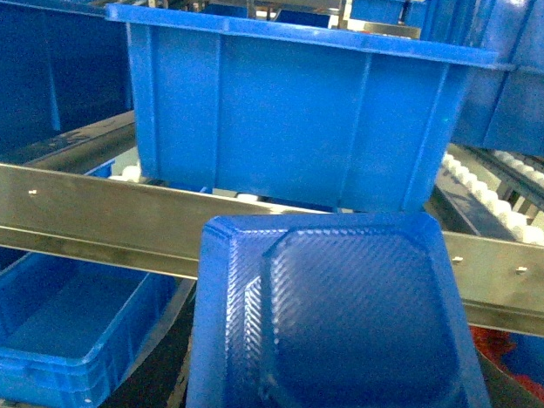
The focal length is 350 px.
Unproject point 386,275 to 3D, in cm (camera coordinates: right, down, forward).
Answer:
(2.1, 1.3, 6.4)

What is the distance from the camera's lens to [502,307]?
32.4 cm

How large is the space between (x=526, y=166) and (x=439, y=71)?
48.9 cm

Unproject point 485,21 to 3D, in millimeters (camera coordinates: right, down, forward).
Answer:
(404, -347, 665)

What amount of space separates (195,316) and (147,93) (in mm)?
323

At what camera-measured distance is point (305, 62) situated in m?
0.315

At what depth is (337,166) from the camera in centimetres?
35.2

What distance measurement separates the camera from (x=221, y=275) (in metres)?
0.065

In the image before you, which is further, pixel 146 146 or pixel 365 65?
pixel 146 146

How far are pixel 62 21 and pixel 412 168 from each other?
1.482 ft

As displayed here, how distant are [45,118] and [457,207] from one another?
485mm

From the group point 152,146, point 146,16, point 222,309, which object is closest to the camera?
point 222,309

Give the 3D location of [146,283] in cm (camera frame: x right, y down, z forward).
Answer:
(-26.8, 17.2, 75.7)

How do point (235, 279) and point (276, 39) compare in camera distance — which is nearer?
point (235, 279)

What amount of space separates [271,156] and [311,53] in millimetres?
103

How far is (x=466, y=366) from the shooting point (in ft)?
0.194

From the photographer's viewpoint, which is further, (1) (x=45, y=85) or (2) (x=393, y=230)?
(1) (x=45, y=85)

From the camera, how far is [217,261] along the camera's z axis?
0.066m

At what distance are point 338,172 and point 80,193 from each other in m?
0.243

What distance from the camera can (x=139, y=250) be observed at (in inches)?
13.52

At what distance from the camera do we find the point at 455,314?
62mm

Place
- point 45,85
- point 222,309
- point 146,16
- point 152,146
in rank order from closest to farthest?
1. point 222,309
2. point 146,16
3. point 152,146
4. point 45,85

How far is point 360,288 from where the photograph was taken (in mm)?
64
